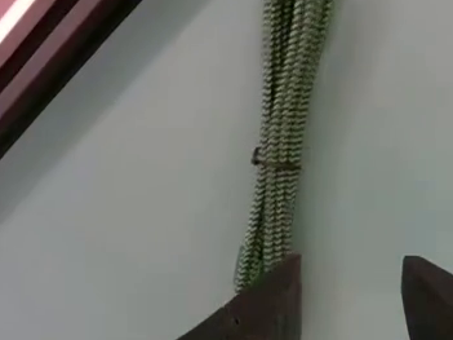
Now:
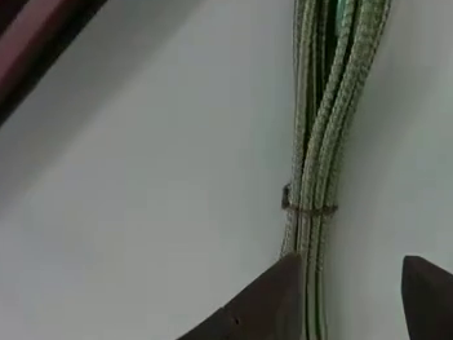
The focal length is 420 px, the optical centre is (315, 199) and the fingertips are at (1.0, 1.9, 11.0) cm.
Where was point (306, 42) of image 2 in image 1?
[270, 23]
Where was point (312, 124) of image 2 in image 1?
[277, 86]
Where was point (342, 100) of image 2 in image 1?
[302, 63]
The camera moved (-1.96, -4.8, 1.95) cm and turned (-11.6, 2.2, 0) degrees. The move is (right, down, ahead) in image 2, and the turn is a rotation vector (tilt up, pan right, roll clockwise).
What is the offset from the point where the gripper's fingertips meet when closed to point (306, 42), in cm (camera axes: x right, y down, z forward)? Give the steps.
In image 1: (270, 23)
Lens distortion: small
With the camera's turn undone = (270, 23) rotated by (11.6, -2.2, 0) degrees = (247, -89)
Disparity in y = -89 - 42 = -131 px
Pixels from centre = -89 - 199 = -288 px
Depth = (focal length × move down - pixels from centre × move ahead) / disparity = (420 × (-4.8) - (-288) × 1.95) / (-131) = (-2016 - (-561.6)) / (-131) = -1454.4 / (-131) = 11.1 cm
Right of the camera = (x - centre x) × depth / focal length = (306 - 315) × 11.1 / 420 = -0.2 cm
Down from the camera = (y - centre y) × depth / focal length = (42 - 199) × 11.1 / 420 = -4.1 cm
Offset = (right, down, depth) - fingertips = (-0.2, -4.1, 11.1) - (1.0, 1.9, 11.0) = (-1.2, -6.0, 0.1) cm
Would the fingertips close on that exact spot? no
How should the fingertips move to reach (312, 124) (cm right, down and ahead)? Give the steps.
In image 1: (277, 86)
Lens distortion: small
With the camera's turn undone = (277, 86) rotated by (11.6, -2.2, 0) degrees = (257, -13)
Disparity in y = -13 - 124 = -137 px
Pixels from centre = -13 - 199 = -212 px
Depth = (focal length × move down - pixels from centre × move ahead) / disparity = (420 × (-4.8) - (-212) × 1.95) / (-137) = (-2016 - (-413.4)) / (-137) = -1602.6 / (-137) = 11.7 cm
Right of the camera = (x - centre x) × depth / focal length = (312 - 315) × 11.7 / 420 = -0.1 cm
Down from the camera = (y - centre y) × depth / focal length = (124 - 199) × 11.7 / 420 = -2.1 cm
Offset = (right, down, depth) - fingertips = (-0.1, -2.1, 11.7) - (1.0, 1.9, 11.0) = (-1.1, -4.0, 0.7) cm
Would the fingertips close on that exact spot? no
